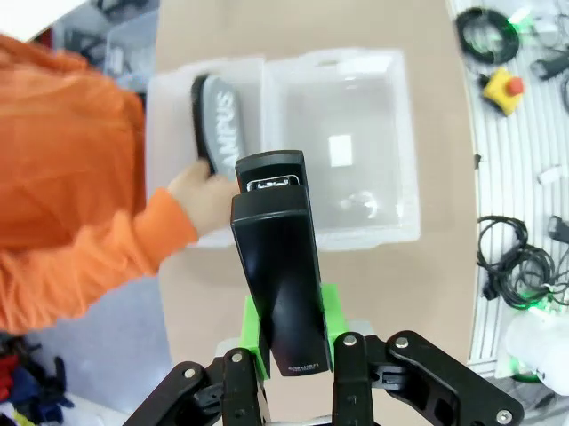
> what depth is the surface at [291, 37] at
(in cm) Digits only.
52.6
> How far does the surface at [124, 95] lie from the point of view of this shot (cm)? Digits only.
64.1
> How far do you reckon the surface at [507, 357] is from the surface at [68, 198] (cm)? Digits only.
100.6
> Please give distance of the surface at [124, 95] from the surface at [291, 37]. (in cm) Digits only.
40.1
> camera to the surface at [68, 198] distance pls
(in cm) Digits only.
48.5
